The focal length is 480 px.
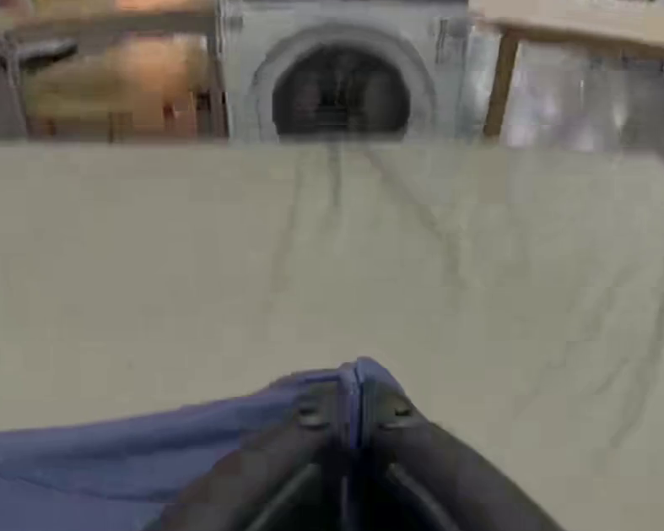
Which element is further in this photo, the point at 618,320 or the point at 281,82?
the point at 281,82

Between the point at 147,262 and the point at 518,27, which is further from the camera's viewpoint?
the point at 518,27

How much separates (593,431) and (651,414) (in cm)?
6.8

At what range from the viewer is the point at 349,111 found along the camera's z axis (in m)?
1.165

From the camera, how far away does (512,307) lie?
1.603ft

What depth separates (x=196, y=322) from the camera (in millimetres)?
475

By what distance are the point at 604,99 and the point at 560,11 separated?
6.828ft

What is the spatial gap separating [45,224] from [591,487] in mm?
698

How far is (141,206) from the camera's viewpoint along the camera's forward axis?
2.075 feet

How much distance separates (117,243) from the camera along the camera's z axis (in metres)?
0.568

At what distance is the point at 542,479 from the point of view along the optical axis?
0.343m

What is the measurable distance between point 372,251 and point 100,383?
32.8 cm

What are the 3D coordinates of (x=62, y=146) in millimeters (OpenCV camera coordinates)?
(-505, -203, 786)

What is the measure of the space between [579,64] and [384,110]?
3079 millimetres

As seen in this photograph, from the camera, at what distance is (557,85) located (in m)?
2.888

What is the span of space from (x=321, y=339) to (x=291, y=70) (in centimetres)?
82.5

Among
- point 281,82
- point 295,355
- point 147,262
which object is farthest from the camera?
point 281,82

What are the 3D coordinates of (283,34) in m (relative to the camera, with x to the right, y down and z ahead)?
(-0.117, -0.526, 1.008)

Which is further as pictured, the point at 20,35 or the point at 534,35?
the point at 20,35

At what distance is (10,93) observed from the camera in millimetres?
2601

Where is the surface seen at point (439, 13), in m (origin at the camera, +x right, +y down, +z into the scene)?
(0.243, -0.563, 0.959)

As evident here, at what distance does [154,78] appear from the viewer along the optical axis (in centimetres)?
144.0

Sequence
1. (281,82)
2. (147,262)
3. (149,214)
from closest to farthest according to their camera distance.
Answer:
(147,262) → (149,214) → (281,82)
